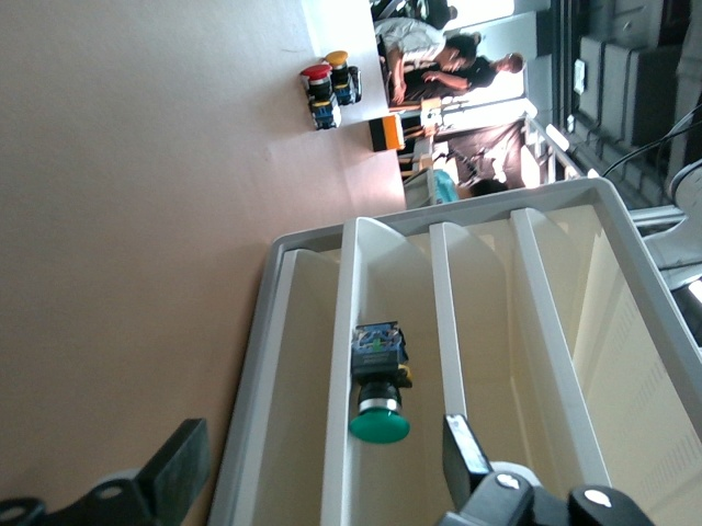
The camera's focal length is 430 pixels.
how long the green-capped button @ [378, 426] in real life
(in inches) close to 1.4 inches
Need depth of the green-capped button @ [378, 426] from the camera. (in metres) Close to 0.245 metres.
